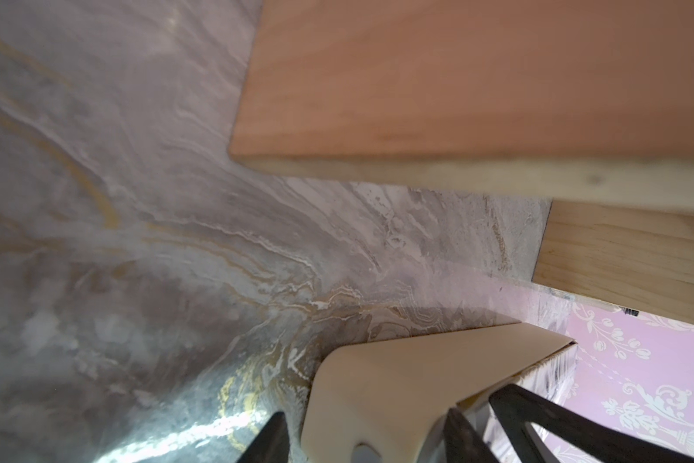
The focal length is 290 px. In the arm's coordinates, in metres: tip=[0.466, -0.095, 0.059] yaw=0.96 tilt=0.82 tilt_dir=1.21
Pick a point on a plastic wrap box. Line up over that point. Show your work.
Plastic wrap box: at (387, 391)
Where the gripper would land: (293, 363)
Error right in the image ≈ 0.018 m
Error up in the image ≈ -0.002 m
Image right, in the arm's axes = (cos(yaw), sin(yaw)) = (cos(0.96), sin(0.96)) = (0.574, 0.819)
Image up, in the arm's axes = (-sin(yaw), cos(yaw)) = (-0.819, 0.574)
Move = error right × image right + error up × image up = 0.018 × (0.574, 0.819) + (-0.002) × (-0.819, 0.574) = (0.012, 0.014) m
New position = tip + move = (0.466, -0.095) + (0.012, 0.014) = (0.478, -0.081) m
Distance to move = √(0.012² + 0.014²) = 0.018 m
Already lined up (within 0.02 m)? 0.018 < 0.02, so yes
